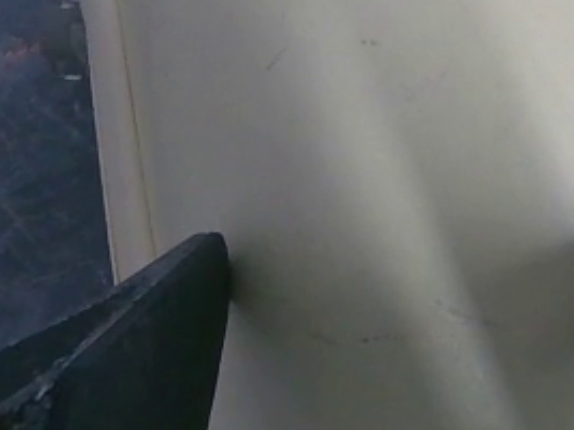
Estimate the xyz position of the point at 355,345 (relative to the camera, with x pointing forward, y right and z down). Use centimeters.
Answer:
(14.0, 1.2, 2.1)

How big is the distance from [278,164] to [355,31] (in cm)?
2.7

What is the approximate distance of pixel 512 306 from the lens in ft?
0.455

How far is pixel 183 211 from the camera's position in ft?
0.537

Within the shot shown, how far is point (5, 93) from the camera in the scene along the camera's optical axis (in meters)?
0.344

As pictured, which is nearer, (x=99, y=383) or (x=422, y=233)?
(x=99, y=383)

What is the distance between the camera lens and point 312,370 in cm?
14.4

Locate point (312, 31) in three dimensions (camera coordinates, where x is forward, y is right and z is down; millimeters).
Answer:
(146, 5, -32)

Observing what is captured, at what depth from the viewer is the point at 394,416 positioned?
0.138m

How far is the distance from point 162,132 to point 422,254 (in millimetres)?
60

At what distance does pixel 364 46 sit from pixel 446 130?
20 mm

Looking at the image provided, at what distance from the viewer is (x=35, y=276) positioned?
0.339 meters

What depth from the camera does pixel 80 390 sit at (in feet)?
0.302

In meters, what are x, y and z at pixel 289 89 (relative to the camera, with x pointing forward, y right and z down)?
(0.147, 0.001, -0.022)

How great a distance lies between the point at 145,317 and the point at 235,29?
2.47 inches

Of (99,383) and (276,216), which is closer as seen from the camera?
(99,383)

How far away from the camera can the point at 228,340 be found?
15.5cm

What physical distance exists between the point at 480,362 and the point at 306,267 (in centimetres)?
3.3

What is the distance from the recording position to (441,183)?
14.1 cm

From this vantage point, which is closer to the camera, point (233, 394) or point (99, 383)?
point (99, 383)
